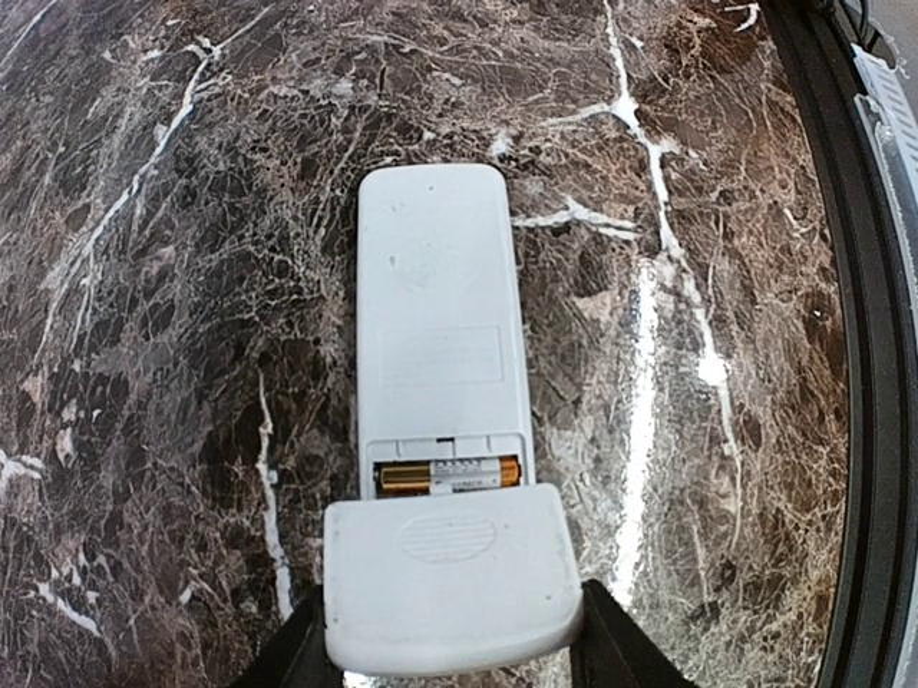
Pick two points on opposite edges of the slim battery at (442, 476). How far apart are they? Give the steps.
Actual size: about 4.4 cm
Opposite edges: (376, 480), (519, 472)
Size in pixels = sqrt((519 - 376)^2 + (480 - 472)^2) = 143 px
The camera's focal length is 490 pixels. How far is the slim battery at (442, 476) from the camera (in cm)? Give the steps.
Depth = focal length * actual size / size in pixels = 490 * 4.4 / 143 = 15.1 cm
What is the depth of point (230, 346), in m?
0.17
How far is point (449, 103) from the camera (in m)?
0.20
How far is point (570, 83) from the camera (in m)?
0.21
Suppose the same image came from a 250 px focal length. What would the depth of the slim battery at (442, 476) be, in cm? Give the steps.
Depth = focal length * actual size / size in pixels = 250 * 4.4 / 143 = 7.7 cm
